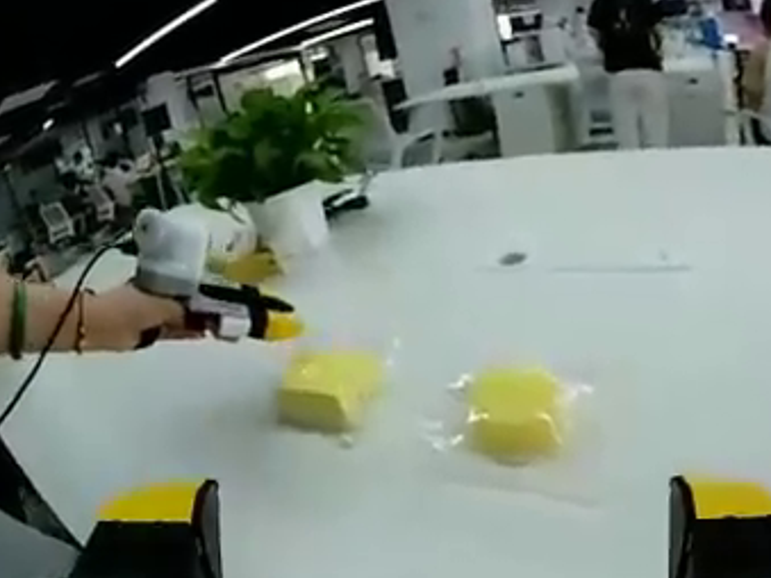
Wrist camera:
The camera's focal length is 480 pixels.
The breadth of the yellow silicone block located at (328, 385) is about 0.093 m.
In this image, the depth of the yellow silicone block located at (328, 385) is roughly 0.426 m.
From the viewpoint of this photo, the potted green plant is 0.726 m away.
